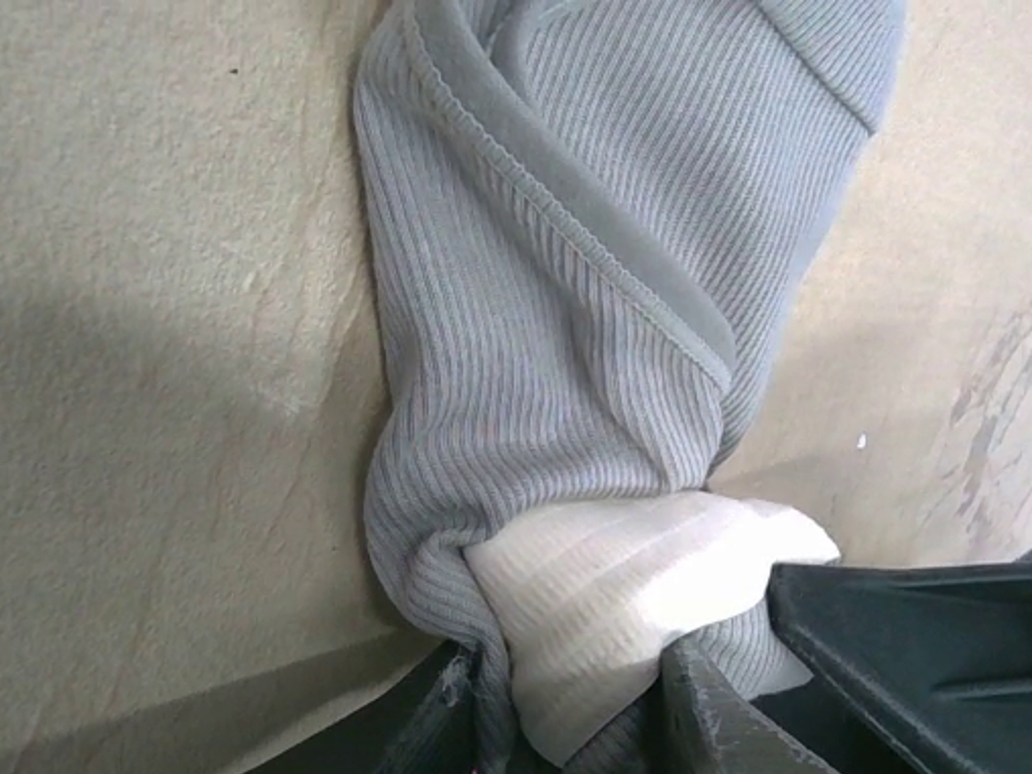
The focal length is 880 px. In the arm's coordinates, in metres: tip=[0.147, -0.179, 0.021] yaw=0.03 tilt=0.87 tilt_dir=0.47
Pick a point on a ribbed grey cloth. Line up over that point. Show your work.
Ribbed grey cloth: at (614, 141)
Where the gripper would land: (490, 589)
Gap right in the image ≈ 0.015 m
Gap up in the image ≈ 0.078 m
Image right, in the arm's axes = (cos(yaw), sin(yaw)) = (cos(0.03), sin(0.03)) = (1.000, 0.030)
Image up, in the arm's axes = (-sin(yaw), cos(yaw)) = (-0.030, 1.000)
Move = gap right × image right + gap up × image up = 0.015 × (1.000, 0.030) + 0.078 × (-0.030, 1.000) = (0.013, 0.078) m
Goal = tip + move = (0.147, -0.179) + (0.013, 0.078) = (0.160, -0.101) m
Length of the move = √(0.013² + 0.078²) = 0.079 m
Lined up to begin with (within 0.02 m)? 0.079 ≥ 0.02, so no
